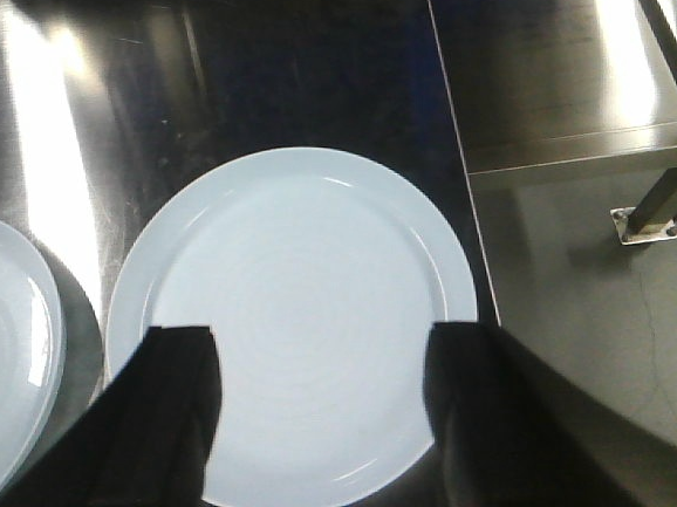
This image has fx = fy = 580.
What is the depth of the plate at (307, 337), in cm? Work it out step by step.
True span ≈ 18.4 cm
Endpoints: (187, 186), (409, 465)
Apparent span = √((409 - 187)² + (465 - 186)²) = 357 px
Depth = focal length × true span / apparent span = 580 × 18.4 / 357 = 29.9 cm
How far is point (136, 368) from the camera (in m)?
0.094
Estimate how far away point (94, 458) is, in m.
0.075
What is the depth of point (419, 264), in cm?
30.5
